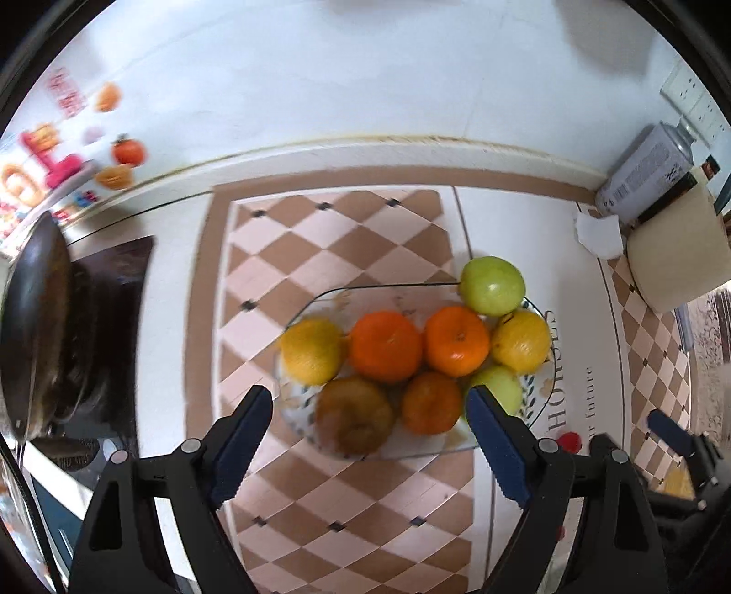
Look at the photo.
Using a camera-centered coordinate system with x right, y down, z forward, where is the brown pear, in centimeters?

(-1.0, 7.6, 19.3)

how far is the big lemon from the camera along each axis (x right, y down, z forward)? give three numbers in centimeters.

(13.0, 2.6, 21.2)

